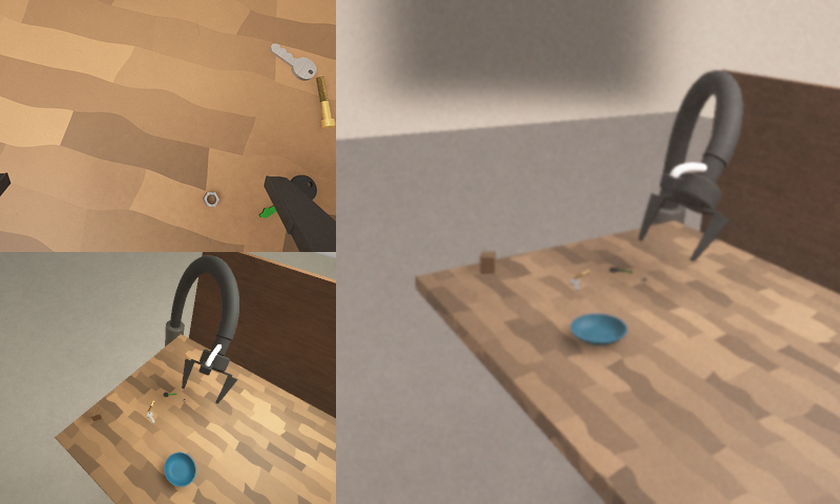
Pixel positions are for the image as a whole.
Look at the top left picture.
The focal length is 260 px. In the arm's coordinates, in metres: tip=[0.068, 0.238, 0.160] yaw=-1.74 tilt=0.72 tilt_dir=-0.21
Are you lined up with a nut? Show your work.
Nut: pixel (216, 199)
Where the gripper would land if lowered straight down: (144, 183)
Gap right in the picture ≈ 0.051 m
Gap up in the picture ≈ -0.011 m
Picture right, in the arm's axes = (cos(yaw), sin(yaw)) = (cos(-1.74), sin(-1.74)) = (-0.168, -0.986)
Picture up, in the arm's axes = (-sin(yaw), cos(yaw)) = (0.986, -0.168)
Move = gap right × picture right + gap up × picture up = 0.051 × (-0.168, -0.986) + (-0.011) × (0.986, -0.168) = (-0.019, -0.048) m
Target = tip + move = (0.068, 0.238) + (-0.019, -0.048) = (0.049, 0.190) m
Distance to move = √((-0.019)² + (-0.048)²) = 0.052 m
Lined up (within 0.02 m)? 0.052 ≥ 0.02, so no
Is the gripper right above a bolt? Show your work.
Bolt: pixel (324, 104)
Where the gripper would land if lowered straight down: (144, 183)
Gap right in the picture ≈ 0.139 m
Gap up in the picture ≈ 0.061 m
Picture right, in the arm's axes = (cos(yaw), sin(yaw)) = (cos(-1.74), sin(-1.74)) = (-0.168, -0.986)
Picture up, in the arm's axes = (-sin(yaw), cos(yaw)) = (0.986, -0.168)
Move = gap right × picture right + gap up × picture up = 0.139 × (-0.168, -0.986) + 0.061 × (0.986, -0.168) = (0.037, -0.147) m
Target = tip + move = (0.068, 0.238) + (0.037, -0.147) = (0.105, 0.091) m
Distance to move = √(0.037² + (-0.147)²) = 0.152 m
Lined up (within 0.02 m)? 0.152 ≥ 0.02, so no
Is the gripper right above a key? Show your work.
Key: pixel (302, 185)
Where the gripper would land if lowered straight down: (144, 183)
Gap right in the picture ≈ 0.116 m
Gap up in the picture ≈ -0.001 m
Picture right, in the arm's axes = (cos(yaw), sin(yaw)) = (cos(-1.74), sin(-1.74)) = (-0.168, -0.986)
Picture up, in the arm's axes = (-sin(yaw), cos(yaw)) = (0.986, -0.168)
Move = gap right × picture right + gap up × picture up = 0.116 × (-0.168, -0.986) + (-0.001) × (0.986, -0.168) = (-0.020, -0.114) m
Target = tip + move = (0.068, 0.238) + (-0.020, -0.114) = (0.048, 0.124) m
Distance to move = √((-0.020)² + (-0.114)²) = 0.116 m
Lined up (within 0.02 m)? 0.116 ≥ 0.02, so no
